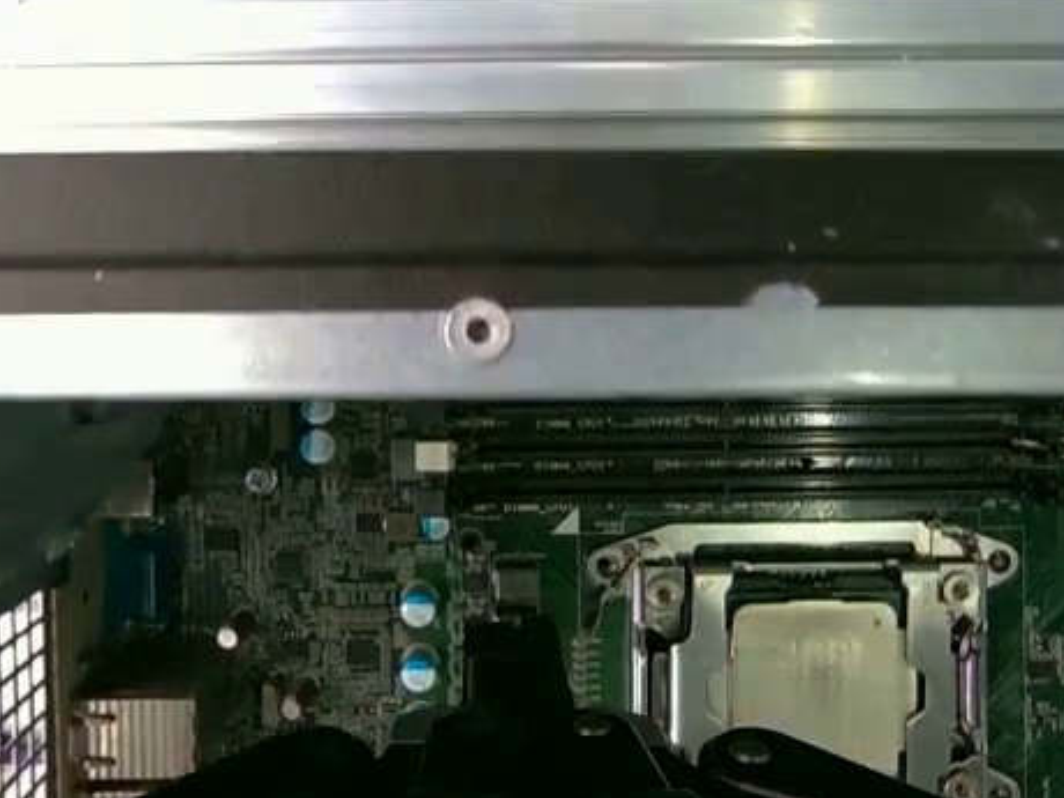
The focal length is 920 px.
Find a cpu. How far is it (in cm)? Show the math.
Location: (831, 665)
Edges: (726, 679), (911, 689)
Size in pixels = √((911 - 726)² + (689 - 679)²) = 185 px
Physical size ≈ 4.3 cm
Distance from the camera = focal length · physical size / size in pixels = 920 · 4.3 / 185 = 21.4 cm
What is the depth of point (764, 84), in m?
0.25
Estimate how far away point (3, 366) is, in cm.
6.9
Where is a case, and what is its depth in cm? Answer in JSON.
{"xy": [463, 329], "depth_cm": 6.9}
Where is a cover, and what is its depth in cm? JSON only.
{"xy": [648, 600], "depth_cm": 21.0}
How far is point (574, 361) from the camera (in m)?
0.07
